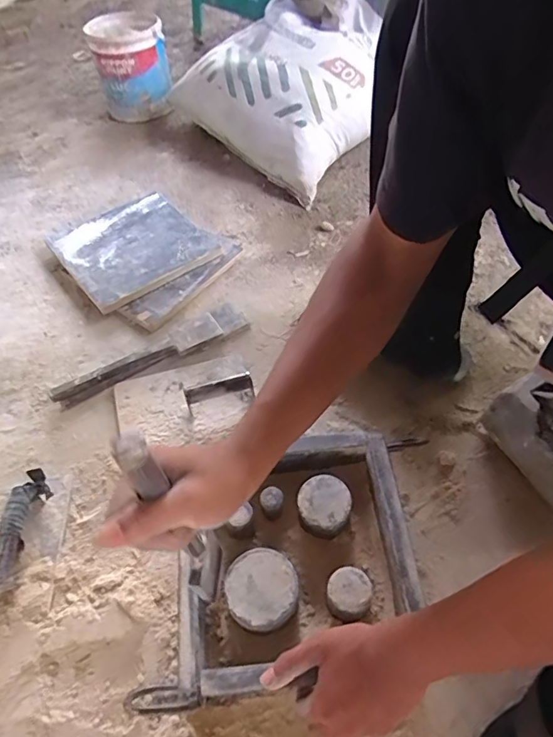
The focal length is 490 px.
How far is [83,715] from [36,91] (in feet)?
4.920

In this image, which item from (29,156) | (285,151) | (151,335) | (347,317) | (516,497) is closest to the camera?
(347,317)

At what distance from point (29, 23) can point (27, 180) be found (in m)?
1.122

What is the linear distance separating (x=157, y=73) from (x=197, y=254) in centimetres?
64.4

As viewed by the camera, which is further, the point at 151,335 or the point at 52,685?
the point at 151,335

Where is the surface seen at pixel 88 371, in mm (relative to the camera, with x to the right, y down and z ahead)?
(-292, 5, 757)

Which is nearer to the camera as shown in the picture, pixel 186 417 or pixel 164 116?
pixel 186 417

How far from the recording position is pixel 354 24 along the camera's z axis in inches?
40.03

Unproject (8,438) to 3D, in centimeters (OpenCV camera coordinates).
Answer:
(-39.8, 10.4, 72.3)

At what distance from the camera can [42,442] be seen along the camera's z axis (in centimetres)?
71.8

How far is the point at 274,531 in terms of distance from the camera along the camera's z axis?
0.562m

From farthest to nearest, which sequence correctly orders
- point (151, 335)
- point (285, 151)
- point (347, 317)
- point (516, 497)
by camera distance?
1. point (285, 151)
2. point (151, 335)
3. point (516, 497)
4. point (347, 317)

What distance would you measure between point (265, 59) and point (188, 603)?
0.989m

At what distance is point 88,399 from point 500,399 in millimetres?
590

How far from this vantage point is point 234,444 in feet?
1.198

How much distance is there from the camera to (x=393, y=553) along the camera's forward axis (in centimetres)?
49.9

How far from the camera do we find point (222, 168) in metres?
1.104

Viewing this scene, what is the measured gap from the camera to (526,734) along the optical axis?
0.468 metres

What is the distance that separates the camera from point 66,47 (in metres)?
1.565

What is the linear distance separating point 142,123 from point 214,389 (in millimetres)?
877

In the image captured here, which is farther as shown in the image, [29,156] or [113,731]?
[29,156]

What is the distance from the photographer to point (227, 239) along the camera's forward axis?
3.094 feet

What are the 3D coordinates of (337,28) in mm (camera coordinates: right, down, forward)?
(125, -706, 1009)
